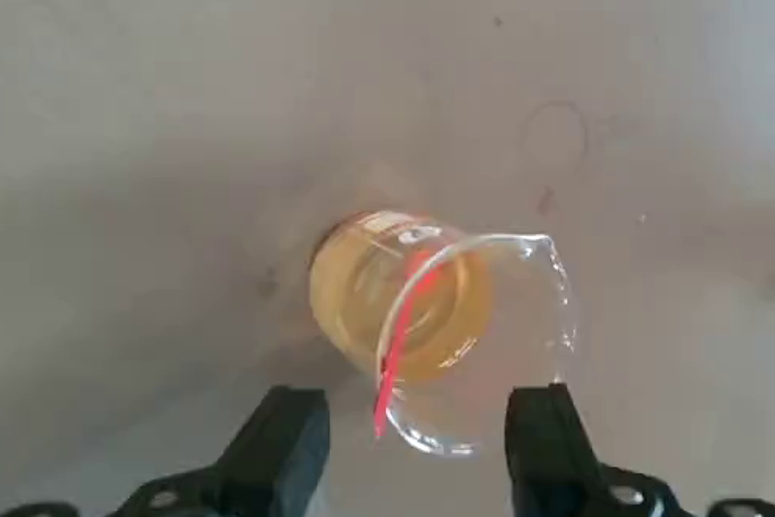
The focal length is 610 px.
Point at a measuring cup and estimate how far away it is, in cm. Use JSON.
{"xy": [449, 316], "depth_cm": 26.7}
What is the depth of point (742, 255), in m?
0.41
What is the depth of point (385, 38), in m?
0.27
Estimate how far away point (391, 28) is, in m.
0.27
